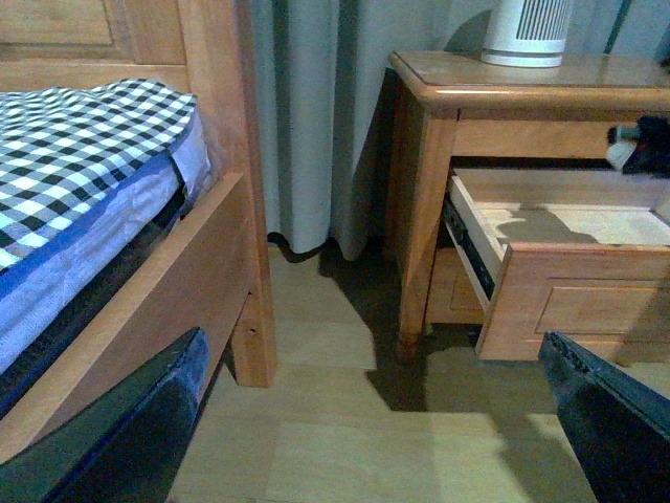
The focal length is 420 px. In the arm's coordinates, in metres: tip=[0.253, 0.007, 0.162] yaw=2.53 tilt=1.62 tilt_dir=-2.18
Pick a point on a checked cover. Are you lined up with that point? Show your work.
Checked cover: at (73, 144)
Spot straight below the gripper: below the picture
Offset right in the picture ~ -0.199 m
Offset up in the picture ~ 0.227 m
Picture right, in the arm's axes = (cos(yaw), sin(yaw)) = (cos(2.53), sin(2.53)) = (-0.819, 0.574)
Picture up, in the arm's axes = (-sin(yaw), cos(yaw)) = (-0.574, -0.819)
Move = offset right * picture right + offset up * picture up = -0.199 * (-0.819, 0.574) + 0.227 * (-0.574, -0.819) = (0.033, -0.300) m
Goal = tip + move = (0.253, 0.007) + (0.033, -0.300) = (0.286, -0.293) m
Length of the move = sqrt(0.033**2 + (-0.300)**2) = 0.302 m
Lined up (within 0.02 m)? 0.302 >= 0.02, so no
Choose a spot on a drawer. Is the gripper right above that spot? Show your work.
Drawer: at (552, 261)
Spot straight below the gripper: below the picture
Offset right in the picture ~ 0.154 m
Offset up in the picture ~ 0.190 m
Picture right, in the arm's axes = (cos(yaw), sin(yaw)) = (cos(2.53), sin(2.53)) = (-0.819, 0.574)
Picture up, in the arm's axes = (-sin(yaw), cos(yaw)) = (-0.574, -0.819)
Move = offset right * picture right + offset up * picture up = 0.154 * (-0.819, 0.574) + 0.190 * (-0.574, -0.819) = (-0.235, -0.067) m
Goal = tip + move = (0.253, 0.007) + (-0.235, -0.067) = (0.018, -0.060) m
Length of the move = sqrt((-0.235)**2 + (-0.067)**2) = 0.244 m
Lined up (within 0.02 m)? 0.244 >= 0.02, so no
